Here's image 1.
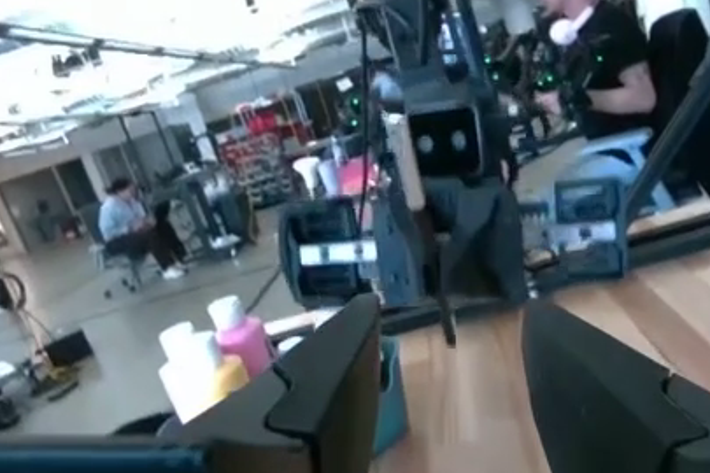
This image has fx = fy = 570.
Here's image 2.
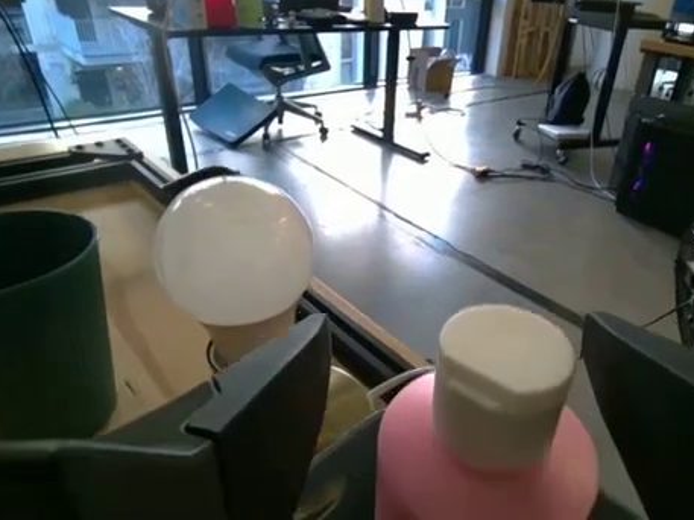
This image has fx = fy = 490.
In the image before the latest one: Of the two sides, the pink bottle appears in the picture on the left.
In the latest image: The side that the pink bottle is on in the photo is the right.
